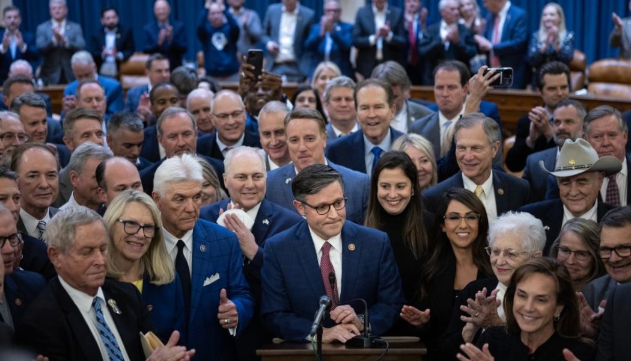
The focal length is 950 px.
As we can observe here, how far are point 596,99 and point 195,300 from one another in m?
6.05

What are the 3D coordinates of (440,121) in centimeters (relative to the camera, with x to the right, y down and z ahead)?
(91, -43, 692)

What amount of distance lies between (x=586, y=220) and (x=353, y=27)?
6824 millimetres

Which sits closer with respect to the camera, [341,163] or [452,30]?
[341,163]

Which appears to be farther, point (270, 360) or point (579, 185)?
point (579, 185)

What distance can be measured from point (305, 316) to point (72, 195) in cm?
180

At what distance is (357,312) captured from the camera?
448 cm

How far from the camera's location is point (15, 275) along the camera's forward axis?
13.4 ft

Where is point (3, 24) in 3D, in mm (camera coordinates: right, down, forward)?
(-4504, -2246, 13664)

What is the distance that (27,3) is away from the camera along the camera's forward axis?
15.4m

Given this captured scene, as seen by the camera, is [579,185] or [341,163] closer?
[579,185]

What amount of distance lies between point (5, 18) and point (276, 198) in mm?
8162

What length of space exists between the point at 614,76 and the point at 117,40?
6.37m

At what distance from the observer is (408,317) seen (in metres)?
4.48

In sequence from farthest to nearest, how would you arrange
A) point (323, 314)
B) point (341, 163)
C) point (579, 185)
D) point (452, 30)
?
point (452, 30), point (341, 163), point (579, 185), point (323, 314)

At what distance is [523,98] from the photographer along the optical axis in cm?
980

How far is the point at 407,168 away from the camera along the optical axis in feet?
16.4

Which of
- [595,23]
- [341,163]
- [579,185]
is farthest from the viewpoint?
[595,23]

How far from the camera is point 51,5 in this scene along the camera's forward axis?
41.2 ft

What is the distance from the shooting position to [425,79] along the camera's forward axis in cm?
1066

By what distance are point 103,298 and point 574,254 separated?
7.42ft

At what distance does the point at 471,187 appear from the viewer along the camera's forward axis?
18.1 feet

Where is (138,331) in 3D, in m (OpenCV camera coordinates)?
(-0.75, 0.64, 4.00)
